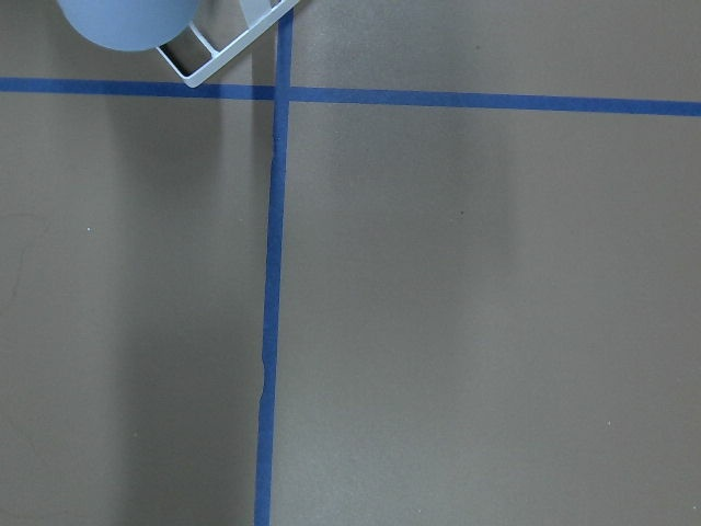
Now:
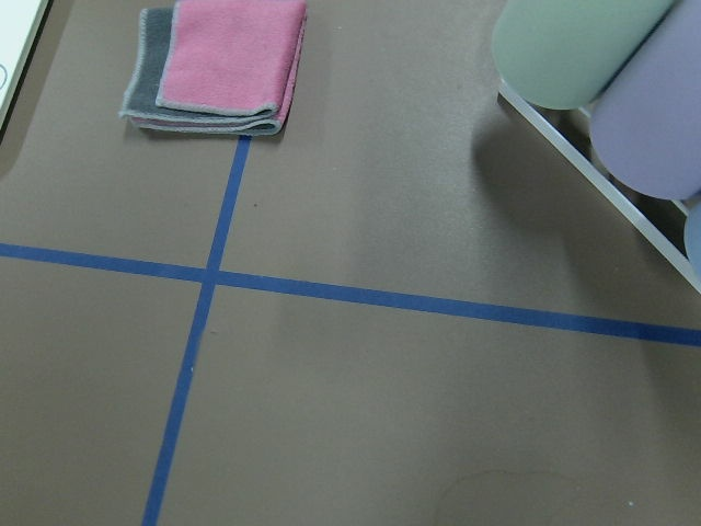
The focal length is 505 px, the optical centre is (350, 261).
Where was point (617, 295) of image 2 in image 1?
[86, 57]
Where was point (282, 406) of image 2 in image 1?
out of view
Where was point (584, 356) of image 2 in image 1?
[56, 114]
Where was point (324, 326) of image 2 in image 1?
out of view
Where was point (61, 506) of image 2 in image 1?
out of view
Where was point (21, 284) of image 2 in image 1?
out of view
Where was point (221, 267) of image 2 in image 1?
out of view
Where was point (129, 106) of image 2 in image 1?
out of view
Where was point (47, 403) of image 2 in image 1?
out of view
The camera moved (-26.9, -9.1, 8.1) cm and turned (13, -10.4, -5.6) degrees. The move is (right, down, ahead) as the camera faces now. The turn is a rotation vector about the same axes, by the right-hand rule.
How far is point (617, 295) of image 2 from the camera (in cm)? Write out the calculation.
In image 1: (86, 57)
Lens distortion: small
Corrected for the turn = (86, 57) rotated by (-13, 10.4, 5.6) degrees = (219, 173)
Disparity in x = 219 - 617 = -398 px
Pixels from centre = 219 - 350 = -131 px
Depth = (focal length * move right - pixels from centre * move ahead) / disparity = (505 * (-26.9) - (-131) * 8.1) / (-398) = (-13584.5 - (-1061.1)) / (-398) = -12523.4 / (-398) = 31.5 cm
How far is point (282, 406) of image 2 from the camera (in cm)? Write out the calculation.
In image 1: out of view, so can't triangulate
Estimated depth ~ 32.6 cm
